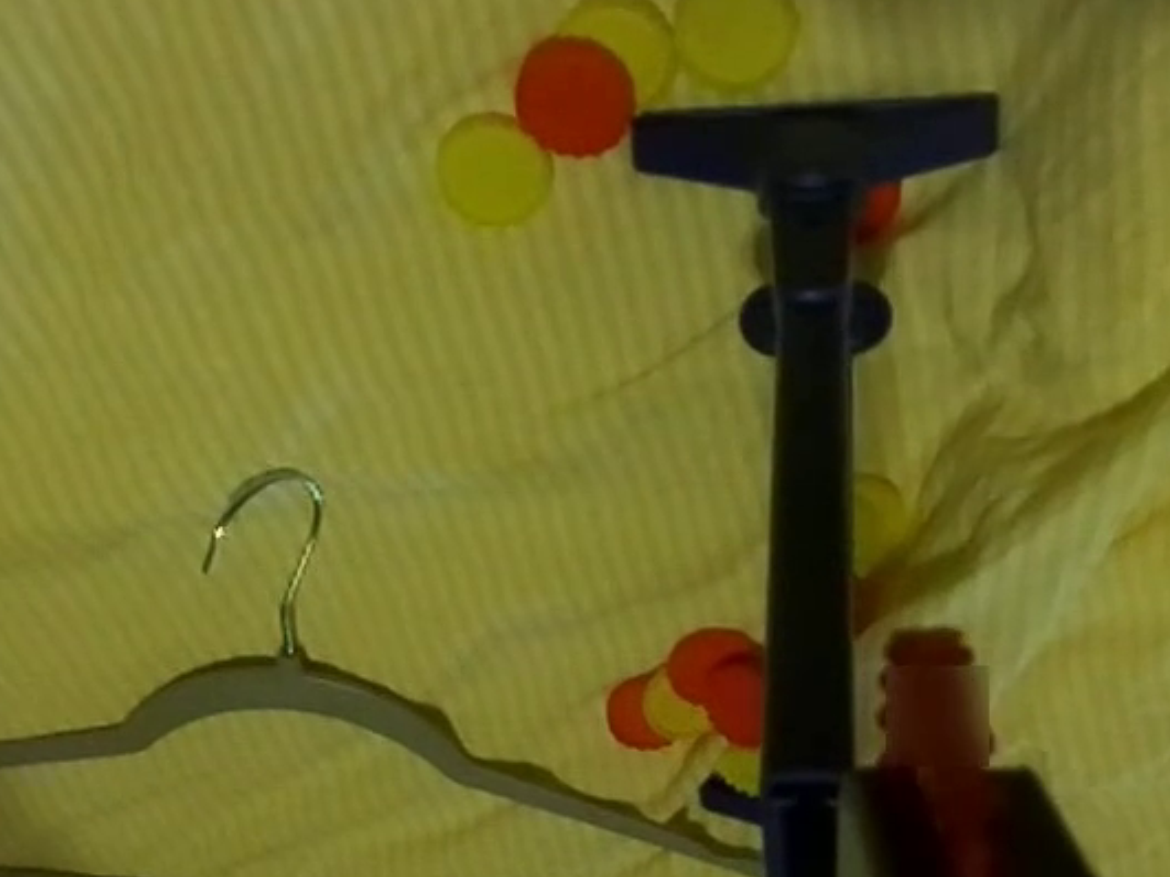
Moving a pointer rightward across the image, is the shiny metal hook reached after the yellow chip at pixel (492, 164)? no
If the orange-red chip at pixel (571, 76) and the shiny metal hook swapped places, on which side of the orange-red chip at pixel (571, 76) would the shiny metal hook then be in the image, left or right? right
